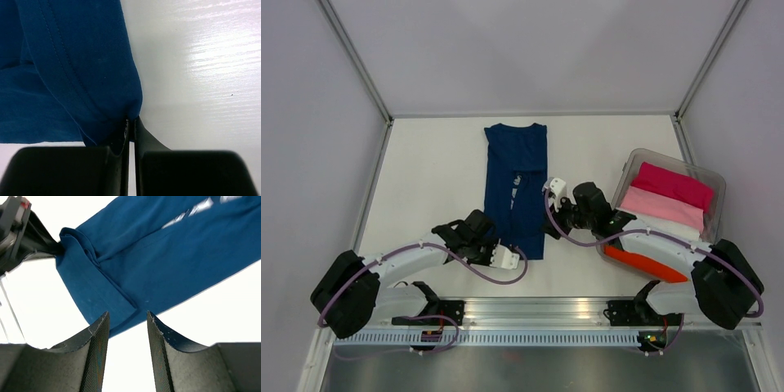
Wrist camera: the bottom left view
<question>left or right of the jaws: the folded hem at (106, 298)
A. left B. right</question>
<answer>A. left</answer>
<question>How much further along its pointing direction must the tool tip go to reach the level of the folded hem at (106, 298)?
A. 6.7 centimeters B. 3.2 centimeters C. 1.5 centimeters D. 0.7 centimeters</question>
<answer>A. 6.7 centimeters</answer>
